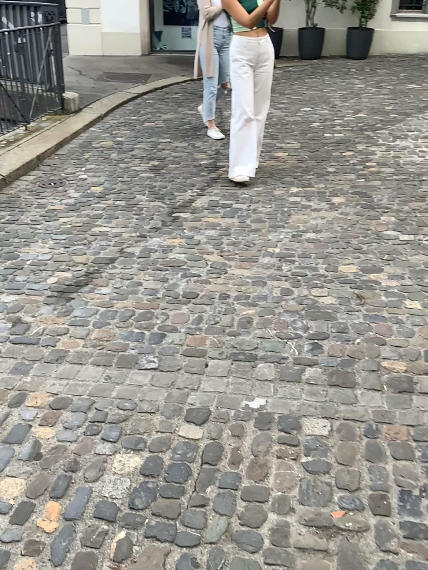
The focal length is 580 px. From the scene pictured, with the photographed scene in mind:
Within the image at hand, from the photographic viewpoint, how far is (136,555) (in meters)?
1.67

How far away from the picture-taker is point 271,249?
3590 mm

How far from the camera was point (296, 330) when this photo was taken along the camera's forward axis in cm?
276

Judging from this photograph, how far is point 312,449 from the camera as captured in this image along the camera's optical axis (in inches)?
81.0

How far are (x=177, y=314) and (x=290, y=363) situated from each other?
0.68 m

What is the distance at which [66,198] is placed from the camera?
4.56 meters

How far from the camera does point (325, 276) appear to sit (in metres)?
3.23

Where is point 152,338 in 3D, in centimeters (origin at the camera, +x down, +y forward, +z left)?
(26, 274, 29)

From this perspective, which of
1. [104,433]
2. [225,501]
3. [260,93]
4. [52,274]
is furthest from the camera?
[260,93]

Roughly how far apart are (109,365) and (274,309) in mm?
895

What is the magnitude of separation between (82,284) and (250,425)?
1476mm

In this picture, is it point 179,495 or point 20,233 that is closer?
point 179,495

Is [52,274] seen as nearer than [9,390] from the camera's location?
No

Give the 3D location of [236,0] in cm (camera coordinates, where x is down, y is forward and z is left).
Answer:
(-225, 457, -18)

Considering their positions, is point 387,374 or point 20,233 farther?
point 20,233

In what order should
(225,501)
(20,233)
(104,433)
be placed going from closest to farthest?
(225,501) < (104,433) < (20,233)

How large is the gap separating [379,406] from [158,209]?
8.25 ft

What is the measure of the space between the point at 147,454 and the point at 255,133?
329cm

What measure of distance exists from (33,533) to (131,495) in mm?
315

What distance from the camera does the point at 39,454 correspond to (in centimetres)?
206

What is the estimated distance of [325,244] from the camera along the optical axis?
364cm

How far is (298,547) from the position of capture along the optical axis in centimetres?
169

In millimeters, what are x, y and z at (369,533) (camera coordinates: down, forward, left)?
(747, 1722, -466)
